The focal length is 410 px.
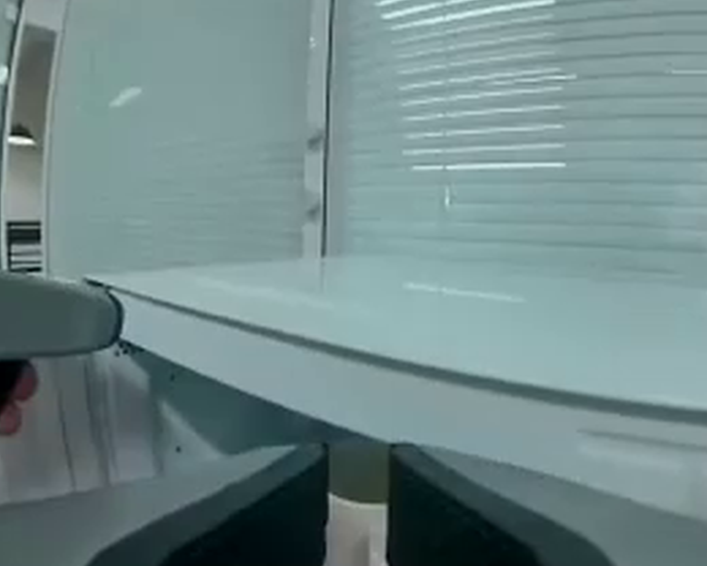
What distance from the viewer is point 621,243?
0.39 metres

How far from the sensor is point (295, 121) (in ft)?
1.99

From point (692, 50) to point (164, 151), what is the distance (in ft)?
2.99

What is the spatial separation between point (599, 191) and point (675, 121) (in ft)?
0.36

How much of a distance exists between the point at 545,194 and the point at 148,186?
0.81 meters

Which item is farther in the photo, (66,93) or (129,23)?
(66,93)

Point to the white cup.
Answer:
(357, 564)

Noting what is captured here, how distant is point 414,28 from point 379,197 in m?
0.23

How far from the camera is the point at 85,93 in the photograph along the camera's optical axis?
3.530ft

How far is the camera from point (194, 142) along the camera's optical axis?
0.75 meters

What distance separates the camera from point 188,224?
0.77m

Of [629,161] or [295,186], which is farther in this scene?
[295,186]

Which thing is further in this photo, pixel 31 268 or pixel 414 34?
pixel 31 268

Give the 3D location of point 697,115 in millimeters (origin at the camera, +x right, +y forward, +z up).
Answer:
(350, 320, 166)

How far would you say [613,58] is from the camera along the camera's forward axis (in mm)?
357

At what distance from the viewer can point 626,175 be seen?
1.219ft

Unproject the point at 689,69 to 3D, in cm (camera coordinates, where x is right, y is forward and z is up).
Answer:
(34.7, 31.5, 21.6)

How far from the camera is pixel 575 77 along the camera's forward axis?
0.38 metres
